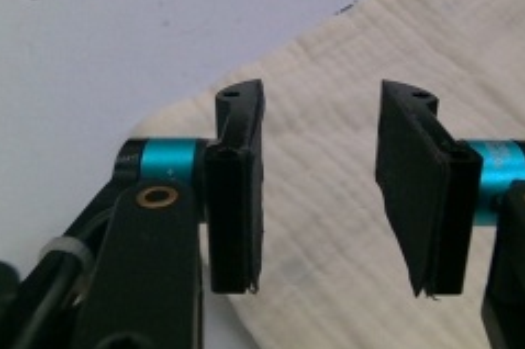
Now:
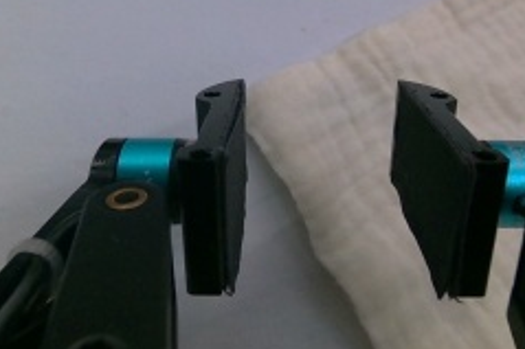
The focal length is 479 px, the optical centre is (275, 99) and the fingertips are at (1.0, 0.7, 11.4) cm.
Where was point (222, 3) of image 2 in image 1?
[118, 59]
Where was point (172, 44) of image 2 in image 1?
[76, 97]
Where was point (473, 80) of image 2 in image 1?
[318, 100]
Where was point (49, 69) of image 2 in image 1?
out of view
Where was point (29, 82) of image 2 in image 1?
out of view
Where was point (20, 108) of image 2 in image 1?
out of view
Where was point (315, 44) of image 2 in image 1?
[194, 86]
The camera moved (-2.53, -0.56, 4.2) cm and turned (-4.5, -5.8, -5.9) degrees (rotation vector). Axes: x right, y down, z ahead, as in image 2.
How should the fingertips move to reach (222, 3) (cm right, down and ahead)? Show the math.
Match in image 1: (118, 59)
Lens distortion: small
Without the rotation = (118, 59) rotated by (4.5, 5.8, 5.9) degrees = (175, 9)
Parallax in x = 175 − 222 = -47 px
Pixels from centre = 175 − 275 = -100 px
Depth = (focal length × move right − pixels from centre × move ahead) ÷ parallax = (479 × (-2.53) − (-100) × 4.2) ÷ (-47) = (-1211.87 − (-420)) ÷ (-47) = -791.87 ÷ (-47) = 16.8 cm
Right of the camera = (x − centre x) × depth ÷ focal length = (222 − 275) × 16.8 ÷ 479 = -1.9 cm
Down from the camera = (y − centre y) × depth ÷ focal length = (3 − 99) × 16.8 ÷ 479 = -3.4 cm
Offset = (right, down, depth) − fingertips = (-1.9, -3.4, 16.8) − (1.0, 0.7, 11.4) = (-2.9, -4.1, 5.4) cm
Is that point where the fingertips would close? no
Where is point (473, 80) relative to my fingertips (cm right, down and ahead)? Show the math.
Match in image 1: (318, 100)
Lens distortion: small
Without the rotation = (318, 100) rotated by (4.5, 5.8, 5.9) degrees = (369, 69)
Parallax in x = 369 − 473 = -104 px
Pixels from centre = 369 − 275 = 94 px
Depth = (focal length × move right − pixels from centre × move ahead) ÷ parallax = (479 × (-2.53) − 94 × 4.2) ÷ (-104) = (-1211.87 − 394.8) ÷ (-104) = -1606.67 ÷ (-104) = 15.4 cm
Right of the camera = (x − centre x) × depth ÷ focal length = (473 − 275) × 15.4 ÷ 479 = 6.4 cm
Down from the camera = (y − centre y) × depth ÷ focal length = (80 − 99) × 15.4 ÷ 479 = -0.6 cm
Offset = (right, down, depth) − fingertips = (6.4, -0.6, 15.4) − (1.0, 0.7, 11.4) = (5.4, -1.3, 4.0) cm
Is that point where the fingertips would close? no
